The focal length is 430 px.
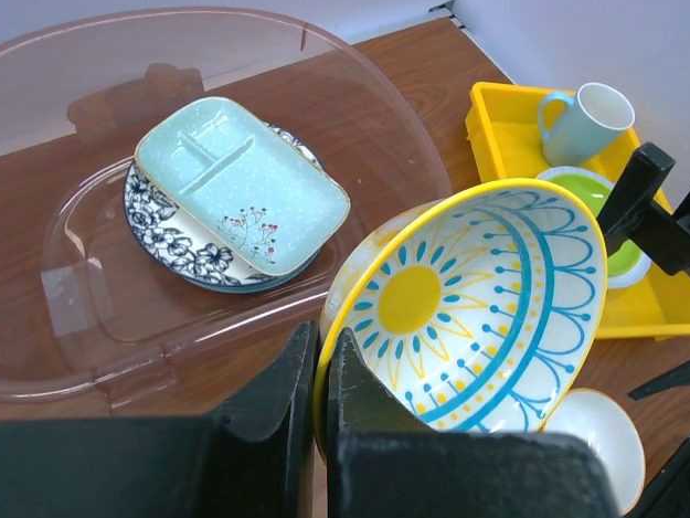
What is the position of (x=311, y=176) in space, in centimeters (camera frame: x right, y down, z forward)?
(-3.6, -9.1, 47.4)

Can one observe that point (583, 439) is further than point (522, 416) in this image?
Yes

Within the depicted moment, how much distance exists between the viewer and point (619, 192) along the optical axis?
271 millimetres

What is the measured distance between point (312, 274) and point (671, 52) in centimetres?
56.0

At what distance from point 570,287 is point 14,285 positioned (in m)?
0.499

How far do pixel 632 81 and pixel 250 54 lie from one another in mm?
545

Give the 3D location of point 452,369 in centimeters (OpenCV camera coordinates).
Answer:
(4.8, 4.9, 19.0)

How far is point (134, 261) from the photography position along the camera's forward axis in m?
0.466

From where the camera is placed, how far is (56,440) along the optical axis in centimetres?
3.3

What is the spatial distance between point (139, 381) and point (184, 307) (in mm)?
177

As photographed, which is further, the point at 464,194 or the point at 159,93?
the point at 159,93

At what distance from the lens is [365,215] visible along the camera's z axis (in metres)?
0.545

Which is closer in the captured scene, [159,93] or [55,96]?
[55,96]

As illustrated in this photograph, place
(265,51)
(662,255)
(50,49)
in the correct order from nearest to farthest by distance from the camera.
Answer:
(662,255), (50,49), (265,51)

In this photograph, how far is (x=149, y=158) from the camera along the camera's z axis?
0.445 metres

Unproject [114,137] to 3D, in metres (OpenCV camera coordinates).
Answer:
(-0.261, -0.137, 0.488)

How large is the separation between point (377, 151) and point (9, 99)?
15.86 inches

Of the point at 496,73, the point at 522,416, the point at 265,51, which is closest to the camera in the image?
the point at 522,416

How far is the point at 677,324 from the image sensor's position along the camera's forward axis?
0.537 metres

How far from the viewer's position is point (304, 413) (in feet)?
0.248

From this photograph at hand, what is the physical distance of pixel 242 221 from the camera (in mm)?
451

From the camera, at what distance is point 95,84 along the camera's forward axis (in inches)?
17.01

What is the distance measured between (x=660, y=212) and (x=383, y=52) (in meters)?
0.531
